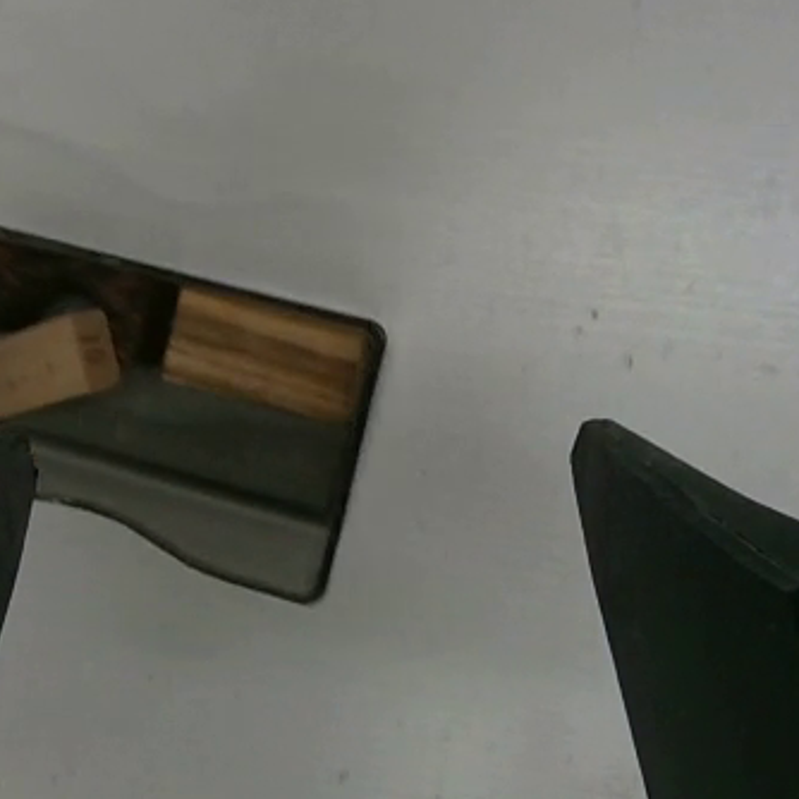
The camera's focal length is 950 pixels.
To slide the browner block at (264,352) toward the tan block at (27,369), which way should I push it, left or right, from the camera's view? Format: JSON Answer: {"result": "left"}
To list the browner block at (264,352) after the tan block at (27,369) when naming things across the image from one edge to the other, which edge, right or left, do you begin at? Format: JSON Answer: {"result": "left"}
